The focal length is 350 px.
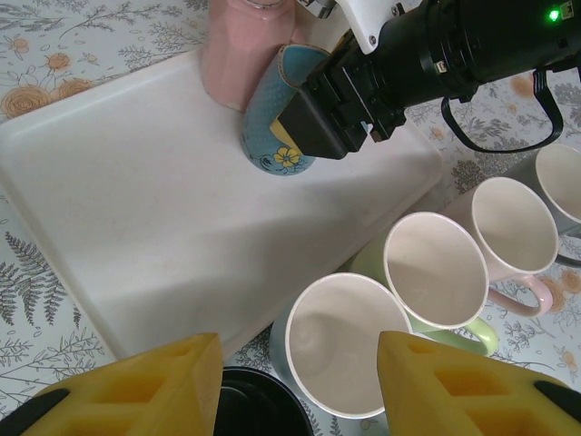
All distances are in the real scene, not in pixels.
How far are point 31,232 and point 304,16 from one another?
0.298 meters

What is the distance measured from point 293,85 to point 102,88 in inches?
7.48

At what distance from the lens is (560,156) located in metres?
0.335

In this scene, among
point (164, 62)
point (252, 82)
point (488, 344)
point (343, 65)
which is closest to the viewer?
point (343, 65)

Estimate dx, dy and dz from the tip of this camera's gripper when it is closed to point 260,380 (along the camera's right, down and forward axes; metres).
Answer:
(-0.022, 0.061, 0.114)

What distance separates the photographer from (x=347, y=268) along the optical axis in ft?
1.096

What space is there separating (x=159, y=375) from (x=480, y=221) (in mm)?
337

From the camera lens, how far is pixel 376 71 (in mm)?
220

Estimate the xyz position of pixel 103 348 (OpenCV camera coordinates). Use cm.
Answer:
(-14.4, 9.8, 26.4)

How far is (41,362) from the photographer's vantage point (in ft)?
0.828

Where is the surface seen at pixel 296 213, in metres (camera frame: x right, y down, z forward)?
(0.003, -0.005, 0.344)

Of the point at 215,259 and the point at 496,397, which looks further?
the point at 215,259

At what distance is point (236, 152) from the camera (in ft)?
1.153

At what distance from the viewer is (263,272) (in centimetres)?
31.5

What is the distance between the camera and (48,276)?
0.273 metres

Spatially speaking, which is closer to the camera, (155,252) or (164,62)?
(155,252)

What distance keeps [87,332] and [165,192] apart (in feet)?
0.424

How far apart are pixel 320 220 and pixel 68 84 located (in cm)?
27.6

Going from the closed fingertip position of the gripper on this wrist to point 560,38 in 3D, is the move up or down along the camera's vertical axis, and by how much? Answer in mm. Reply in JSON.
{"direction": "up", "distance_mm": 117}

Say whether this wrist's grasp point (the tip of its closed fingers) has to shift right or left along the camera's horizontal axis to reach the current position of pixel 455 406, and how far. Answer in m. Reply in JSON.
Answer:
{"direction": "right", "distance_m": 0.025}

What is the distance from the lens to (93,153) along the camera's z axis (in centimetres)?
31.5

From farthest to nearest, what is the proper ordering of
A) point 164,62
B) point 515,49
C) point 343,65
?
point 164,62 > point 343,65 > point 515,49

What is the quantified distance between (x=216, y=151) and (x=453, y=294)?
0.246m

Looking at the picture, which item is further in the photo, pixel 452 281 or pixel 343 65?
pixel 452 281

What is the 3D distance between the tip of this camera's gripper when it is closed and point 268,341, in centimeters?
21.5

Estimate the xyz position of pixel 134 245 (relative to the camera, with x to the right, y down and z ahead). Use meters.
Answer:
(-0.133, 0.023, 0.295)

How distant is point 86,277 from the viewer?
10.92 inches
